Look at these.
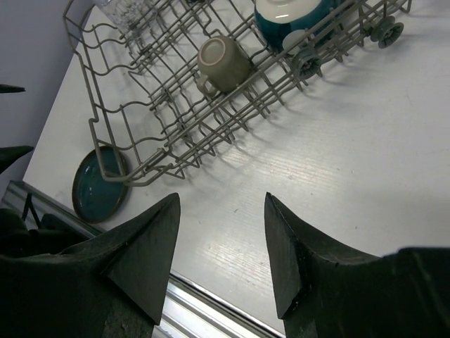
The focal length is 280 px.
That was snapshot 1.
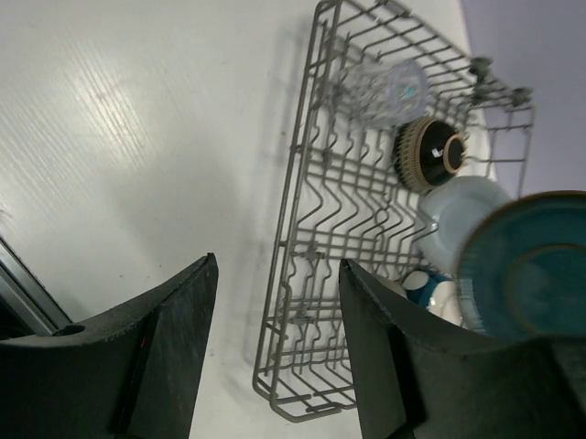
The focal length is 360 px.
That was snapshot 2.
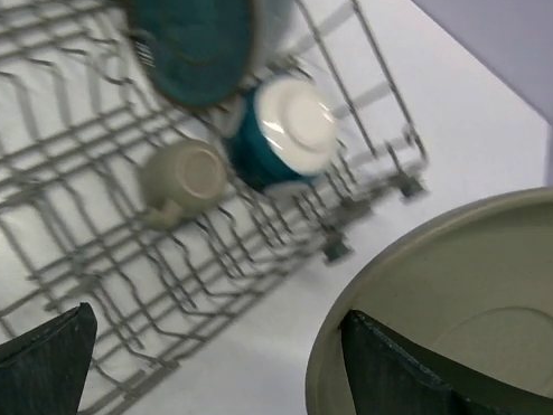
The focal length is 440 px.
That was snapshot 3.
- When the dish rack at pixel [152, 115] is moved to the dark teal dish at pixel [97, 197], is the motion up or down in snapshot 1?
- Down.
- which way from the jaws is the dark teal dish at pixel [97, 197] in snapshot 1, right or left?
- Left.
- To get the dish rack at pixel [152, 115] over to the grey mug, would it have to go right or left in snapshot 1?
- Right.
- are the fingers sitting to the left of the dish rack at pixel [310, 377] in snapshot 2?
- Yes.
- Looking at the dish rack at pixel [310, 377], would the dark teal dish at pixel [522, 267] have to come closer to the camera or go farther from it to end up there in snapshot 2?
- Farther.
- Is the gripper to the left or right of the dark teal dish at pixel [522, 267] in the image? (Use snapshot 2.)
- Left.
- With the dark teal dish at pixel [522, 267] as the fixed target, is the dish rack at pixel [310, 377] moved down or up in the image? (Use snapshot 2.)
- Up.
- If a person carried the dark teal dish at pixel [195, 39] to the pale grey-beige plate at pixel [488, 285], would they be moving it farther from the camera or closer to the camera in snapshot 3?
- Closer.
